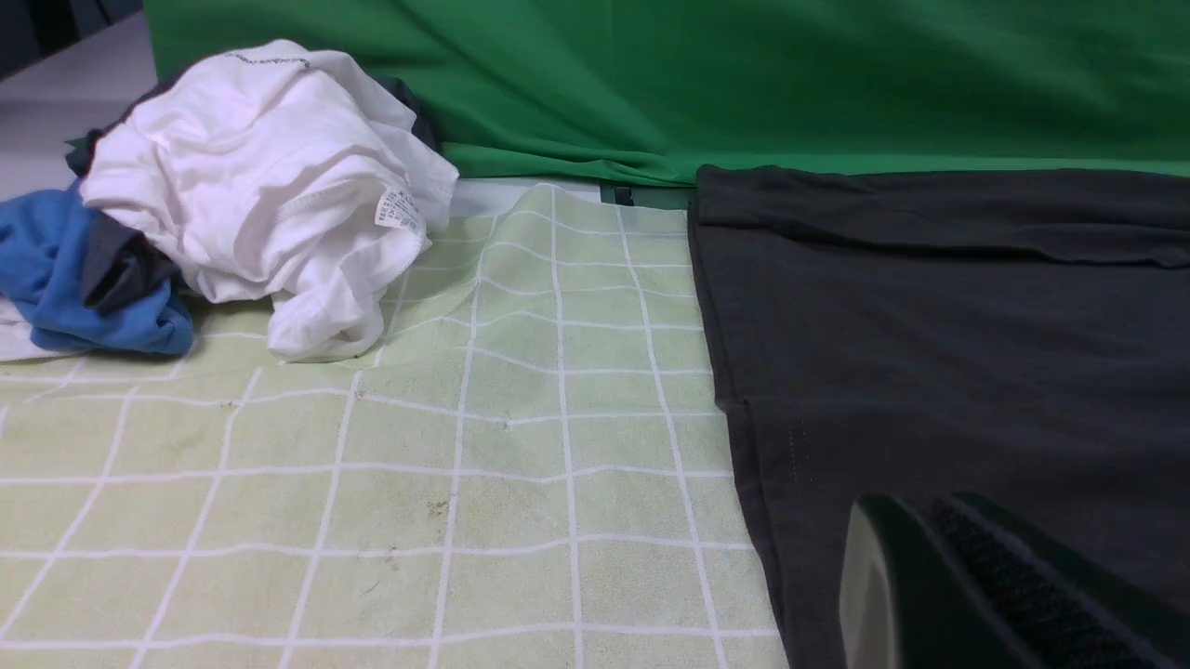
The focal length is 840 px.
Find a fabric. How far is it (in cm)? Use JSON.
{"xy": [271, 175], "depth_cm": 41.9}
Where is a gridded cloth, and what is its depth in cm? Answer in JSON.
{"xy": [443, 503], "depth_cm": 33.4}
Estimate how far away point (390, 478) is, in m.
0.344
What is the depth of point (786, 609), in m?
0.293
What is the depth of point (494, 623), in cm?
28.7
